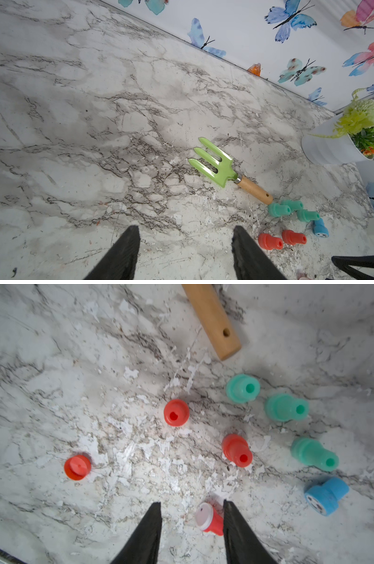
<question>I need to know if the flowerpot near (329,150) is closer than 31 inches to the camera.</question>
<answer>yes</answer>
<question>Does the camera see the green fork near (223,173) at a greater distance than the spot at (222,108)?</question>
<answer>no</answer>
<question>Is the spot at (225,36) nearer than 10 inches to the camera or not?</question>
<answer>no</answer>
<question>how far is the green fork near (223,173) from the flowerpot near (329,150) in real life
Give it in inches. Just the number.</question>
<answer>12.8</answer>
<question>Please report the distance between the lens and the spot at (204,215). Give it in inches. Just the number.</question>
<answer>11.0</answer>
<question>Can you tell if the spot at (259,105) is closer to the camera than the spot at (139,189)?</question>
<answer>no</answer>
<question>camera distance: the spot at (279,61) less than the spot at (108,214)?</question>
<answer>no</answer>
